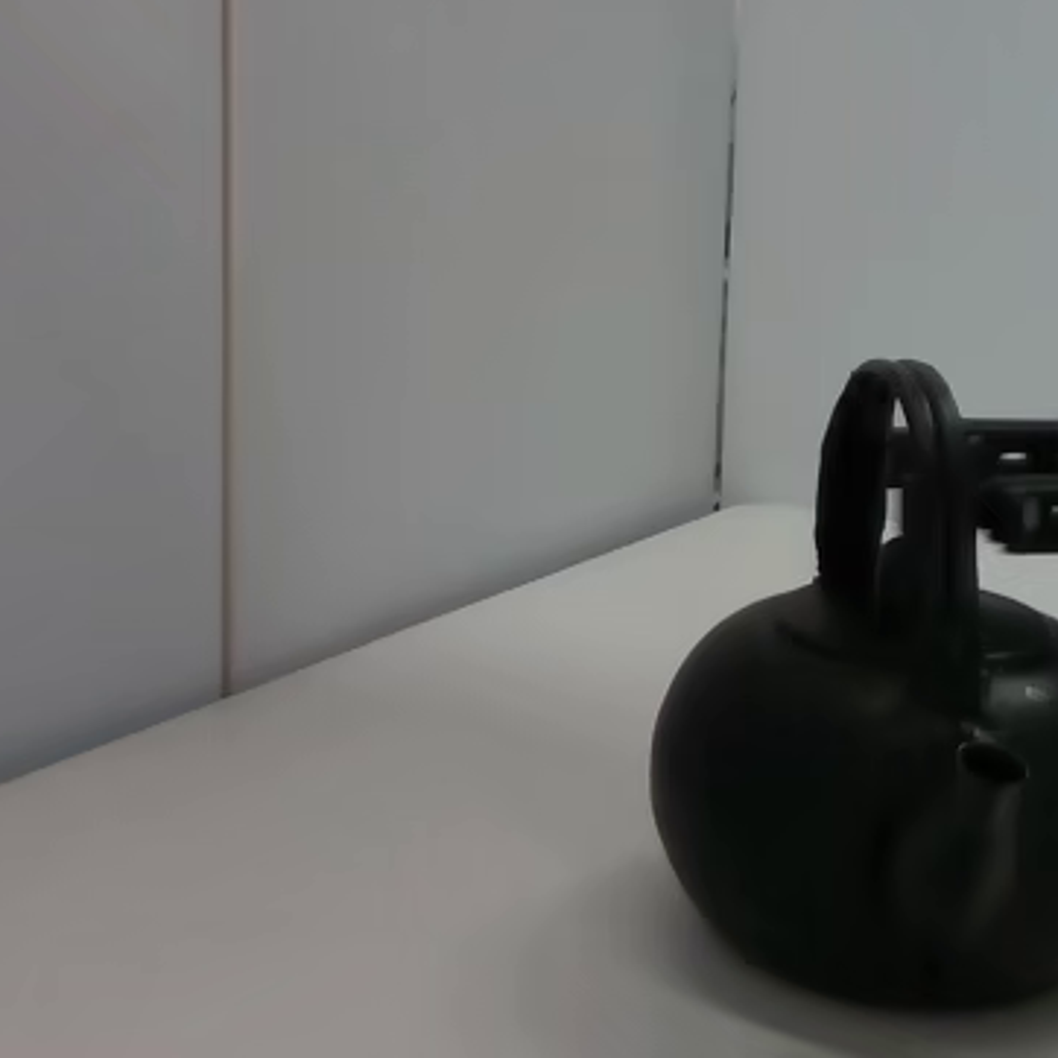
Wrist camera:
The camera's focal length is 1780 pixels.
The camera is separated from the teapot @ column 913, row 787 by 41.9 centimeters.
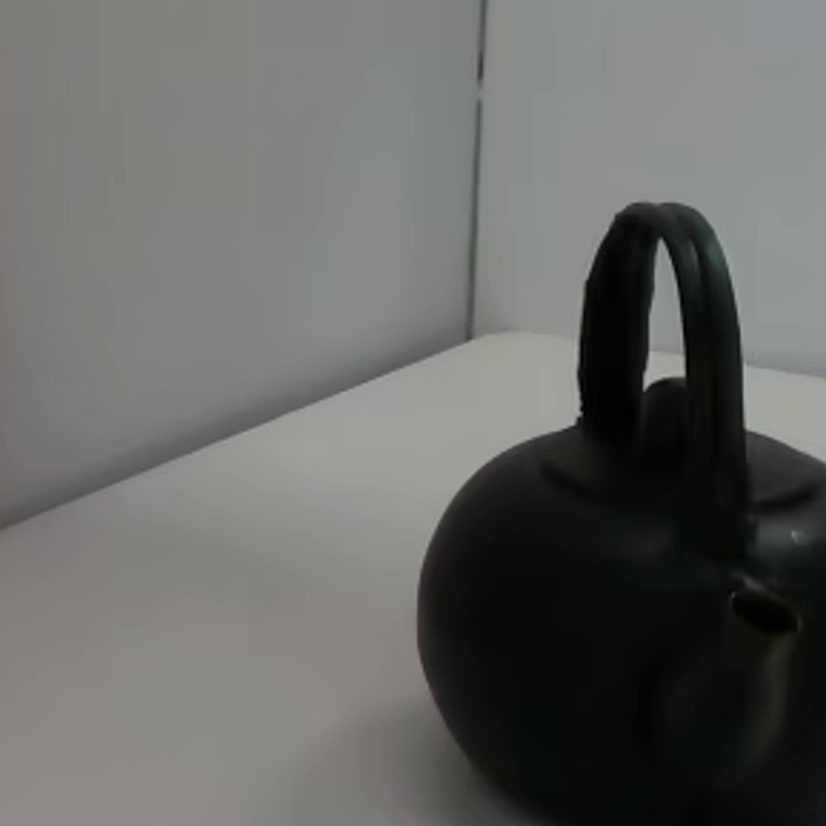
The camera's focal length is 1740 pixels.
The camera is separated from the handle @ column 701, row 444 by 42.9 centimeters.
